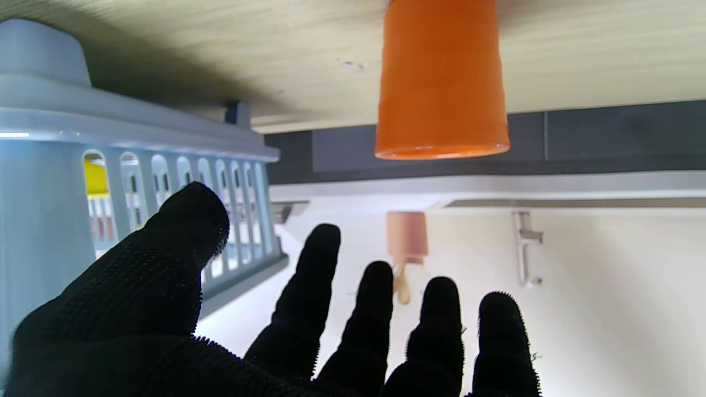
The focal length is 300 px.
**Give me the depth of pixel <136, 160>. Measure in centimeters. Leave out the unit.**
19.8

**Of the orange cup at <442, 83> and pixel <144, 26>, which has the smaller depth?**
orange cup at <442, 83>

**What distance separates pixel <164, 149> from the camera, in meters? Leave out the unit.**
0.206

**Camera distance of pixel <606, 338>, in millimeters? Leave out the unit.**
407

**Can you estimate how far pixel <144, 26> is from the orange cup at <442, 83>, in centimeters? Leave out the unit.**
17.2

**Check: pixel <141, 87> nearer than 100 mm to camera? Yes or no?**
No.

